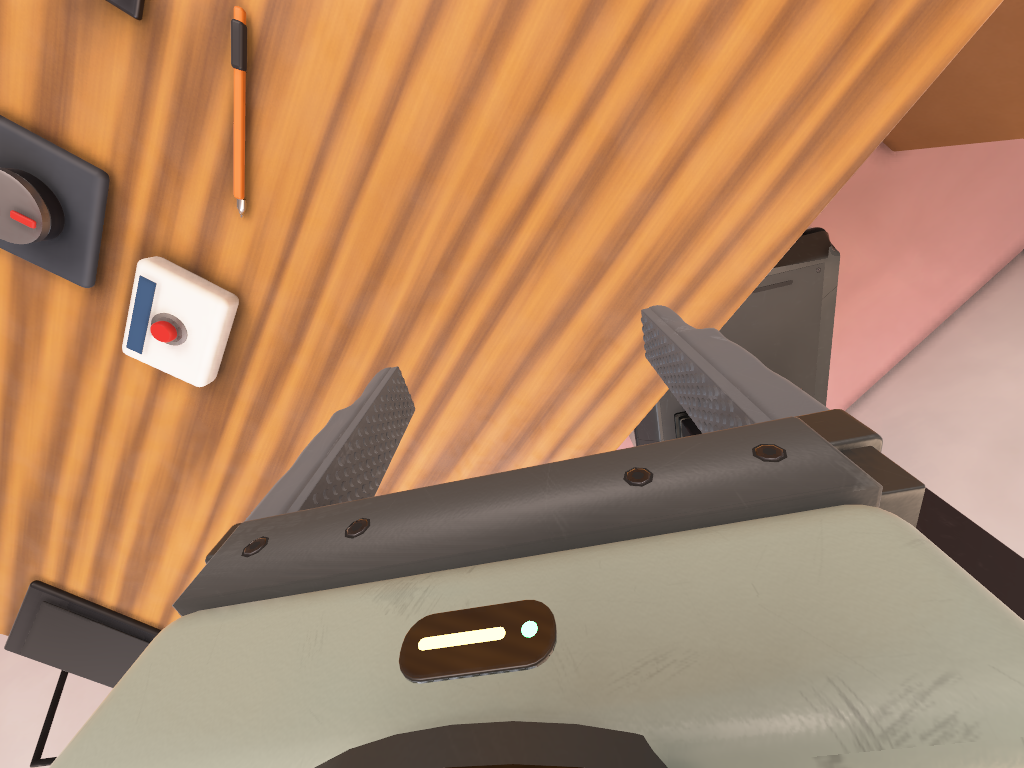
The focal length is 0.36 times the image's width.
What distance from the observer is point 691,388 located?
0.413 ft

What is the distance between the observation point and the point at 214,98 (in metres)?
0.364

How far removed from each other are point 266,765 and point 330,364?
47.8 cm

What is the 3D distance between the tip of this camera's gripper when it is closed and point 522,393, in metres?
0.306

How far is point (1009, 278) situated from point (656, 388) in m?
1.374

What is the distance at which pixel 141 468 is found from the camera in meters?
0.547

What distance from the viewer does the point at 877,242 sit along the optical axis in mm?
1106

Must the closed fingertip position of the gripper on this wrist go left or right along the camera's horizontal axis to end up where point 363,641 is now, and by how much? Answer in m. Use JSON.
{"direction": "left", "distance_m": 0.023}

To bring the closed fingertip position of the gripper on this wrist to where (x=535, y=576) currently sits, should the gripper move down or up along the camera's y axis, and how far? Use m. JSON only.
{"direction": "down", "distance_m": 0.036}

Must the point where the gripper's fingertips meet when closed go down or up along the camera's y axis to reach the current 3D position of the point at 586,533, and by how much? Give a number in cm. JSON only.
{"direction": "down", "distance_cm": 3.2}

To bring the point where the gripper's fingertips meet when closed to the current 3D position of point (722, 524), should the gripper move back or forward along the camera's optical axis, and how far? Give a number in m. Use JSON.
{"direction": "back", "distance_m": 0.128}

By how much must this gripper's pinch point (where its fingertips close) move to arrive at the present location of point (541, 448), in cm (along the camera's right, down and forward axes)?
(3.4, 9.4, 34.0)

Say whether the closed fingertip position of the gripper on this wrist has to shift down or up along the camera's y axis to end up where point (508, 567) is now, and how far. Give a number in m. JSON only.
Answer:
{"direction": "down", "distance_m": 0.036}

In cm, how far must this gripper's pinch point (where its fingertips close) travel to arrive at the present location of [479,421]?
33.1

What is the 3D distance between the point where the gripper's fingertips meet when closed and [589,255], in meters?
0.276

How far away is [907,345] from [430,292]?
4.997 feet

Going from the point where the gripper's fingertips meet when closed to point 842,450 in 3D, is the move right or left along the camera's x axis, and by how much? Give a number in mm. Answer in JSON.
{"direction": "right", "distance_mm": 58}

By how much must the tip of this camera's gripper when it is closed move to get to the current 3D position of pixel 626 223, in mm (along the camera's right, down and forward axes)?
(111, -152, 220)

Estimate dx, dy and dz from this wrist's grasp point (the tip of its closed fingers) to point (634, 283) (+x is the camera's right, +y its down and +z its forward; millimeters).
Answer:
(127, -98, 246)

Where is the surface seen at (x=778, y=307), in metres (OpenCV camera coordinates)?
(0.604, -0.174, 0.914)
